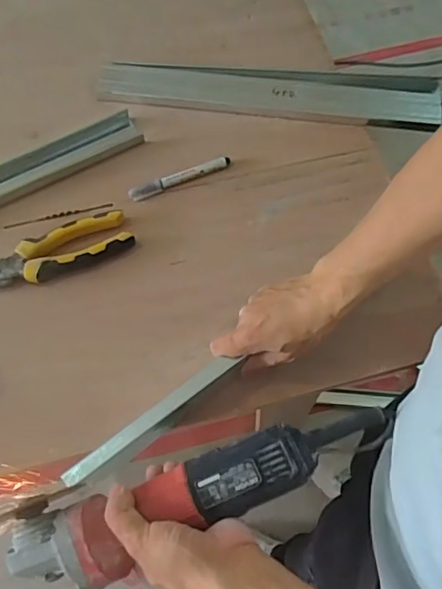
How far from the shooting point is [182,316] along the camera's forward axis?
60.5 centimetres

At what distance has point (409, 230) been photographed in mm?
447

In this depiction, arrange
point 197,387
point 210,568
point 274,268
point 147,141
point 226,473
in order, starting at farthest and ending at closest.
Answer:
point 147,141, point 274,268, point 197,387, point 226,473, point 210,568

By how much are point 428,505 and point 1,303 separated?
485 mm

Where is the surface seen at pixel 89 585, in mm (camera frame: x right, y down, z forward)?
(-102, 226, 394)

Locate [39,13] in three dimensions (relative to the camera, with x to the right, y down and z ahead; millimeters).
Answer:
(-261, -399, 788)

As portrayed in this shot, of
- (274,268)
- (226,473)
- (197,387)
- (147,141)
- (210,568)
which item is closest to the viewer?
(210,568)

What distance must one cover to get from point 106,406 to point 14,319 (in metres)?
0.152

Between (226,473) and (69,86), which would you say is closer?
(226,473)

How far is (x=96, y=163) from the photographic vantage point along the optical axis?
0.682m

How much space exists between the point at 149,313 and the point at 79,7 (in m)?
0.477

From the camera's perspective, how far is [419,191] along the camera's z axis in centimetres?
43.5

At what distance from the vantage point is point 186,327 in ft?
1.964

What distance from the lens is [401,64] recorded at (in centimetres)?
176.1

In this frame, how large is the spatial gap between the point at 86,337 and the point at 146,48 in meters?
0.432

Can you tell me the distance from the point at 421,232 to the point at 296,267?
0.678 ft

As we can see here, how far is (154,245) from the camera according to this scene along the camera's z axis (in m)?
0.638

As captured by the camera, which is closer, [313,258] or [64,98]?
[313,258]

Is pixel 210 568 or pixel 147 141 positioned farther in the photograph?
pixel 147 141

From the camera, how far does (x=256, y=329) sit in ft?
1.696

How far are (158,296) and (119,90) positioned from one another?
0.294m

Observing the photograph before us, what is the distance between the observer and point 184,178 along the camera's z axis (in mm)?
677

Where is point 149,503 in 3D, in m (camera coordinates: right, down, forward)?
(-0.057, 0.168, 0.414)
